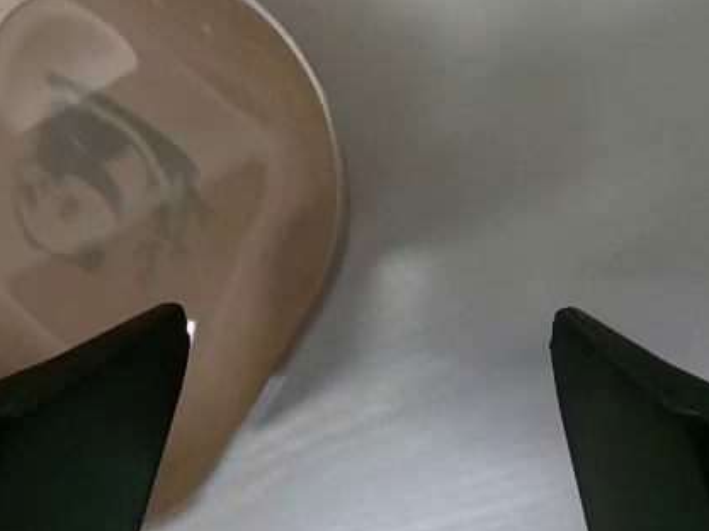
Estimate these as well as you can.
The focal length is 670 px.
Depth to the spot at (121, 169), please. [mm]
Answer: 181 mm.
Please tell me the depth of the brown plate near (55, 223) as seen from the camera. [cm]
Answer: 19.0 cm.
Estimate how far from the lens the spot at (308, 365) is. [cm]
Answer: 18.3 cm.
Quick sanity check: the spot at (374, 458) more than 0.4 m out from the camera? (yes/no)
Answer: No.
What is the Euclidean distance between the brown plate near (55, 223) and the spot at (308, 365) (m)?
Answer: 0.081 m.
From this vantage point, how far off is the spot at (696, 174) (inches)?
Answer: 5.8 in.
